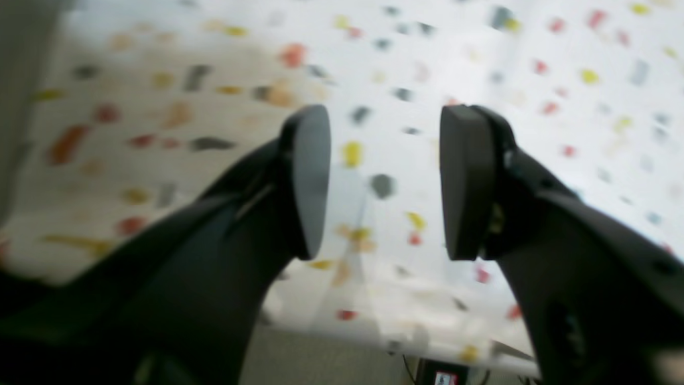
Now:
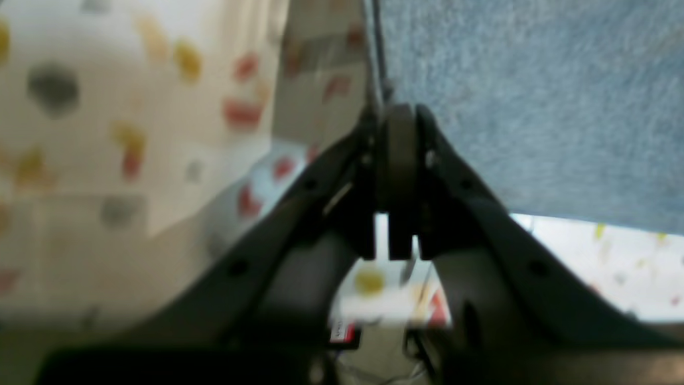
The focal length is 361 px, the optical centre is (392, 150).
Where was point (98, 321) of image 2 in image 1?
[398, 347]
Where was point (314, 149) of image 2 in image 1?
hidden
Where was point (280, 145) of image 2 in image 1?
hidden
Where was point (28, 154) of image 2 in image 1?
[361, 228]
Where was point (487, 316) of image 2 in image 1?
on the gripper
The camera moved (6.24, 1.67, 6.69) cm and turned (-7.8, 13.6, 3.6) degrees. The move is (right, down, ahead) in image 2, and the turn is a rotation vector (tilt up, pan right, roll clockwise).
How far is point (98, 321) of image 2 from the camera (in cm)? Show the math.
Same point in image 1: (398, 347)
Lens distortion: small
With the camera's turn undone = (398, 347) rotated by (7.8, -13.6, -3.6) degrees = (324, 292)
Disparity in x = 324 - 98 = 226 px
Pixels from centre = 324 - 392 = -68 px
Depth = (focal length * move right - pixels from centre * move ahead) / disparity = (361 * 6.24 - (-68) * 6.69) / 226 = (2252.64 - (-454.92)) / 226 = 2707.56 / 226 = 12.0 cm
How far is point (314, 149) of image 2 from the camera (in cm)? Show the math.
Same point in image 1: hidden, so can't triangulate
Depth by eye ~ 14.5 cm
